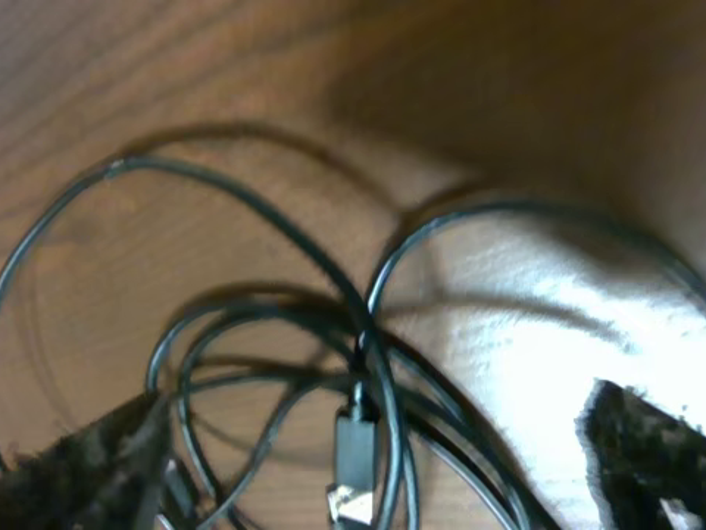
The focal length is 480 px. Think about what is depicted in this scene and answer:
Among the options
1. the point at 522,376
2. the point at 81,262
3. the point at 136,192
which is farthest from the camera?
the point at 81,262

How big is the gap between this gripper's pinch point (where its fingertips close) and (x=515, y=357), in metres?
0.06

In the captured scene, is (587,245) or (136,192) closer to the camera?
(587,245)

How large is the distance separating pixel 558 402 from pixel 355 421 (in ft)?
0.21

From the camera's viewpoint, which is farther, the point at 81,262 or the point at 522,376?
the point at 81,262

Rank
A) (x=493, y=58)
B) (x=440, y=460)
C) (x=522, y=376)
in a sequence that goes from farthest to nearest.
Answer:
(x=440, y=460), (x=522, y=376), (x=493, y=58)

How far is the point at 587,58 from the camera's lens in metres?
0.11

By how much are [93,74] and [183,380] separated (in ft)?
0.40

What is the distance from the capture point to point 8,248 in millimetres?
229

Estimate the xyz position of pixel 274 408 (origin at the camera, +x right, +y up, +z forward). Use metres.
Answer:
(-0.030, -0.055, 0.184)

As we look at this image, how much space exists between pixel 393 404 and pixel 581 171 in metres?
0.09

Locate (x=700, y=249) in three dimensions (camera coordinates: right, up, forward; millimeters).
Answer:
(81, 4, 108)

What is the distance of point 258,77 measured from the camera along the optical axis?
145 mm

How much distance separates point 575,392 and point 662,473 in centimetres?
6.2

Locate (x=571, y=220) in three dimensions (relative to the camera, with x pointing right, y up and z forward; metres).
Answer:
(0.055, 0.011, 0.118)

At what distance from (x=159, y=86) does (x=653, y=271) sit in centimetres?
15.9

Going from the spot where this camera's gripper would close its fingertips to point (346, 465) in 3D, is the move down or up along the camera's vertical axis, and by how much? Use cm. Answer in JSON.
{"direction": "down", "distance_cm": 3.4}

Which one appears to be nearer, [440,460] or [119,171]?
[440,460]

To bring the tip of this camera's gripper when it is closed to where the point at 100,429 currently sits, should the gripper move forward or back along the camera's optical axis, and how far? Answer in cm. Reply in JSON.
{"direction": "back", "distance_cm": 1.7}

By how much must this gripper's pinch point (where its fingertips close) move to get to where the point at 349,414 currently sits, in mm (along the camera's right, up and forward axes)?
(-4, -15, 63)

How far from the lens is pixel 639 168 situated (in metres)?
0.11

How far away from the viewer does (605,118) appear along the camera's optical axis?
0.11m

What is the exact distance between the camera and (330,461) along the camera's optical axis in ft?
0.59

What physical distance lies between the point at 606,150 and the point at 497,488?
10.7cm

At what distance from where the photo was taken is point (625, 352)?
122 millimetres

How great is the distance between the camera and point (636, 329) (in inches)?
4.70

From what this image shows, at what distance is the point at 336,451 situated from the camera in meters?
0.16
